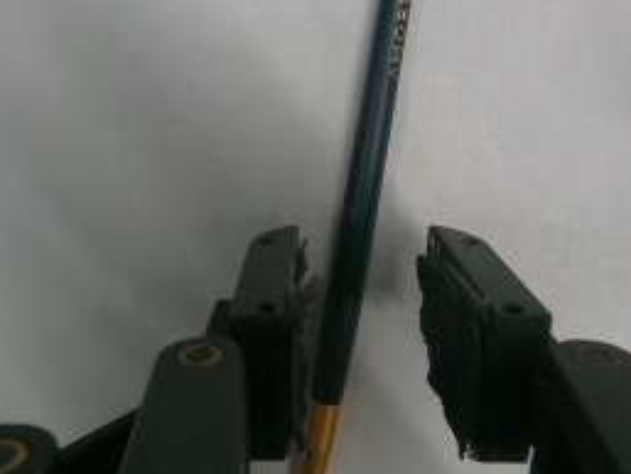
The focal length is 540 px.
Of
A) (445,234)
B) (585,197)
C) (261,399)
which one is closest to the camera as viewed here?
(261,399)

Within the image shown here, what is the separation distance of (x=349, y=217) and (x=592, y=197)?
54 mm

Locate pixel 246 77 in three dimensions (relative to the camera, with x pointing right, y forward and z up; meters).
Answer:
(-0.014, 0.108, 0.032)

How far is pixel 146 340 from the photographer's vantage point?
0.124 meters

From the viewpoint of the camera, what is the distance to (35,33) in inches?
4.13

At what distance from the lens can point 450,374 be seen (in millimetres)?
82

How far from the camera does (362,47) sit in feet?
0.352

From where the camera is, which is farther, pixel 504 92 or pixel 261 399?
pixel 504 92

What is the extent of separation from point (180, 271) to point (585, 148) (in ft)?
0.301

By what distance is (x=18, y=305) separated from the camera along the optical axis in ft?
0.397

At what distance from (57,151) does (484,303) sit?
0.090m

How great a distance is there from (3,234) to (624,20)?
137mm

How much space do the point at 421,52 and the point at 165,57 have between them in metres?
0.051

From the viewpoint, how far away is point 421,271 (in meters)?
0.095

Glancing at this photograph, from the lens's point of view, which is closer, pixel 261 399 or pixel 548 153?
pixel 261 399

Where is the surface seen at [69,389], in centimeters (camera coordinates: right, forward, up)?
(-5.9, 12.7, -3.7)

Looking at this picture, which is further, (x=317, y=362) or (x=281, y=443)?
(x=317, y=362)

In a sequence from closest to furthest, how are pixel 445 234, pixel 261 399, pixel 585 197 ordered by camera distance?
1. pixel 261 399
2. pixel 445 234
3. pixel 585 197

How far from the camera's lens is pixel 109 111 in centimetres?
10.9

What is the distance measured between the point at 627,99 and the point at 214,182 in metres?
0.088

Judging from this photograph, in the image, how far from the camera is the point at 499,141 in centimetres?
11.3

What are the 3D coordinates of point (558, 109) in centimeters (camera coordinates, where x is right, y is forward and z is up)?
(5.0, 11.1, 2.6)

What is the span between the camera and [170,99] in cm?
10.9
